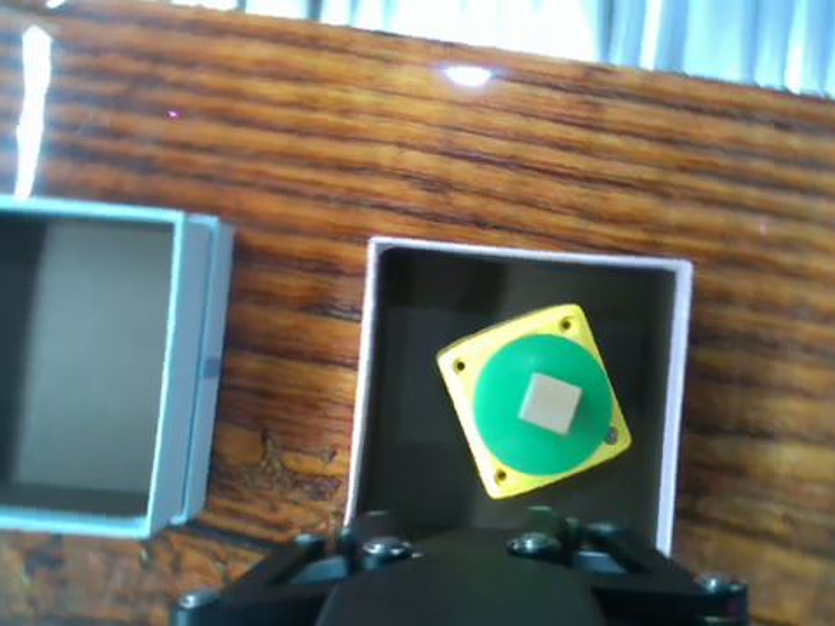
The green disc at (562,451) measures 6.2 centimeters across.
